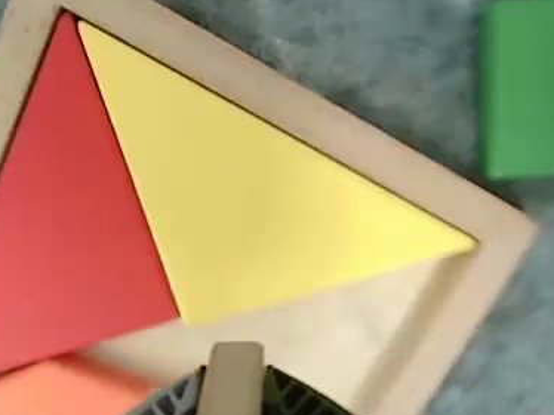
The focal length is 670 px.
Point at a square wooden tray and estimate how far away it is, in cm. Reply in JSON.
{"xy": [304, 123], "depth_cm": 14.3}
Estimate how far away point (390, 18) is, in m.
0.145
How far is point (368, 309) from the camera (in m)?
0.161
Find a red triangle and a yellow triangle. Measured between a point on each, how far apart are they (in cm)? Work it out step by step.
Red triangle: at (54, 269), depth ≈ 15.3 cm
Yellow triangle: at (246, 200), depth ≈ 14.7 cm
Difference across the image ≈ 4.7 cm
Depth difference = 15.3 − 14.7 = 0.6 cm
Total distance = √(difference across the image² + depth difference²) = √(4.7² + 0.6²) = 4.7 cm
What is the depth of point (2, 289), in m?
0.155
